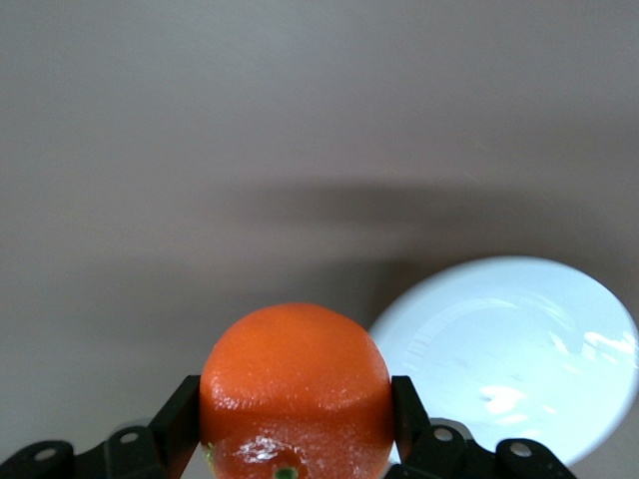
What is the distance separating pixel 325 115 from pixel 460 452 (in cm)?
22.4

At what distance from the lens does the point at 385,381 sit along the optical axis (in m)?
0.140

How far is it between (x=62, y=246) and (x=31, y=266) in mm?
34

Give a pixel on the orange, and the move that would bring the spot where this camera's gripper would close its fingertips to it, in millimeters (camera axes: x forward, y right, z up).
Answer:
(296, 384), offset (-40, 2, 17)

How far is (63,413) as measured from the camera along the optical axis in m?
0.357

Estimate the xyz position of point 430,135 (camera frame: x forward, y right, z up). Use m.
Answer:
(0.274, 0.077, 0.077)

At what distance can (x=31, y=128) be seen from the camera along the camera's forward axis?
0.889ft

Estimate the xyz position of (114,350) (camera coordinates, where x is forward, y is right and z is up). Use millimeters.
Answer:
(334, -181, -93)

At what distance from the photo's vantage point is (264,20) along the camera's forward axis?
24.9 centimetres

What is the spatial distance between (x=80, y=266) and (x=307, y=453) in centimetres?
27.0

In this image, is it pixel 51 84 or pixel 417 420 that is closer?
pixel 417 420

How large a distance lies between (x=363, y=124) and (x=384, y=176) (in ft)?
0.132

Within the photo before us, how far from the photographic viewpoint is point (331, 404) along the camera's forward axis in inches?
4.89

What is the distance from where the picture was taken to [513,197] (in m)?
0.290

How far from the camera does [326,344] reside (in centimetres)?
13.4

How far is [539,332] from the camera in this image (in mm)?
316

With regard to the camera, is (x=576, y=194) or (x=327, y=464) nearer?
(x=327, y=464)

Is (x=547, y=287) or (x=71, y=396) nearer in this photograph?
(x=547, y=287)
